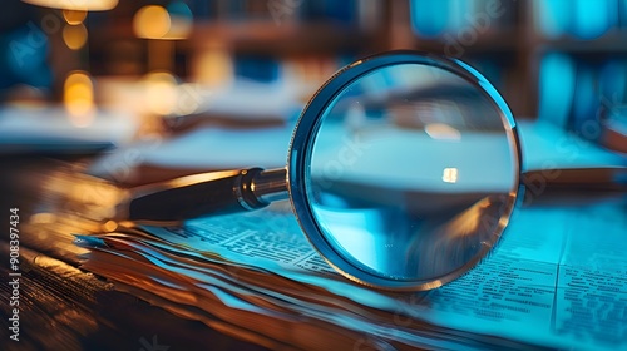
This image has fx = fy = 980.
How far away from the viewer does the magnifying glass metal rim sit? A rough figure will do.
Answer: It's roughly 31 cm from the lens.
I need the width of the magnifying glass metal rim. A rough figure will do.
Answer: Just about 7 cm.
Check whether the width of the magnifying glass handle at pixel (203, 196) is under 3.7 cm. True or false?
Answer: True.
